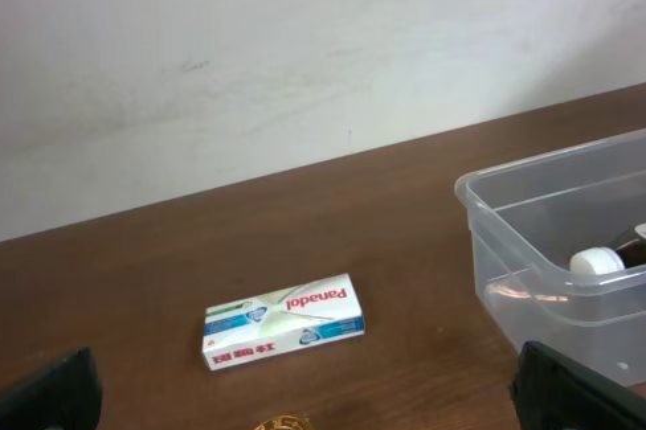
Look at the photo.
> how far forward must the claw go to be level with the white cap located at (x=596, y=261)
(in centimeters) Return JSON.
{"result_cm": 17.2}
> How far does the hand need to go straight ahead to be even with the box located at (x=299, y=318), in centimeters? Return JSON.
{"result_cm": 18.8}
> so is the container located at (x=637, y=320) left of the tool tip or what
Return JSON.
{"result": false}
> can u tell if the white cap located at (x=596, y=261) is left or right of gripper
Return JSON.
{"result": "right"}
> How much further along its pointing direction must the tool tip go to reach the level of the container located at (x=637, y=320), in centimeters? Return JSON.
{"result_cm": 10.3}
